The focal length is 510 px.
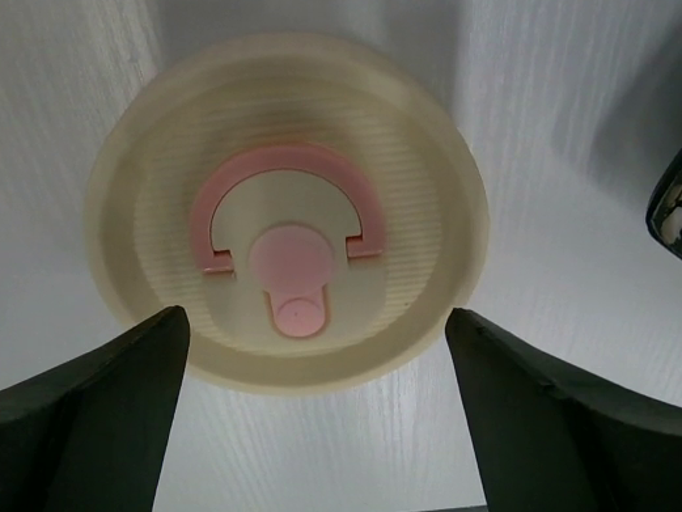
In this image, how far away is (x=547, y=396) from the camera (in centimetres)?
8.8

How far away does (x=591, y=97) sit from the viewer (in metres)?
0.146

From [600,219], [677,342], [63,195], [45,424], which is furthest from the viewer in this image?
[677,342]

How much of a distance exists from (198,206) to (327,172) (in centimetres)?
3.6

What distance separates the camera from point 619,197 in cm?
16.5

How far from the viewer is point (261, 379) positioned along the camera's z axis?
0.172 metres

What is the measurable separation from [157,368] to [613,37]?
0.145 metres

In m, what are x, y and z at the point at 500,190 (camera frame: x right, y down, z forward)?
(0.050, -0.020, 0.160)

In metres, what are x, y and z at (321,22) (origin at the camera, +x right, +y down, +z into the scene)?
(-0.005, -0.059, 0.129)

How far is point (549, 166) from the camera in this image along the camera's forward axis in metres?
0.157

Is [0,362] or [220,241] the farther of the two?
[0,362]

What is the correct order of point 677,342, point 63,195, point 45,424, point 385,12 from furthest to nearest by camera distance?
1. point 677,342
2. point 63,195
3. point 385,12
4. point 45,424

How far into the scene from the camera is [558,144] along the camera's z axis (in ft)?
0.504

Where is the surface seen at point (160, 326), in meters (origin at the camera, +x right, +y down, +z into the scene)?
(-0.045, 0.017, 0.125)

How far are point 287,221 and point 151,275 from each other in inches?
1.82

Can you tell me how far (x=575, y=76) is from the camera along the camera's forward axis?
14.2cm

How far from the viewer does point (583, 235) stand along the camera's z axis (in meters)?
0.173

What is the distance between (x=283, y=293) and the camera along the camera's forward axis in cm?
15.3

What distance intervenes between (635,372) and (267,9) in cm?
19.9

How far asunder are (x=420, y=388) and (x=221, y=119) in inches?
5.33

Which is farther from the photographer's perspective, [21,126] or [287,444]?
[287,444]

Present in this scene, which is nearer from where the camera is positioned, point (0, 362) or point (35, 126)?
point (35, 126)

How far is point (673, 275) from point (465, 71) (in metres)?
0.114
